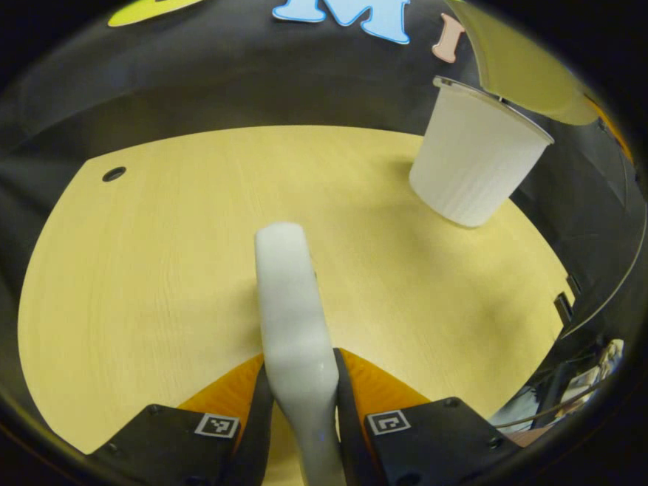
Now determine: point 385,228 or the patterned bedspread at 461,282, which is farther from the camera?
I can't see the patterned bedspread here.
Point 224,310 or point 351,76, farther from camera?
Of point 224,310 and point 351,76, the more distant from the viewpoint is point 351,76.
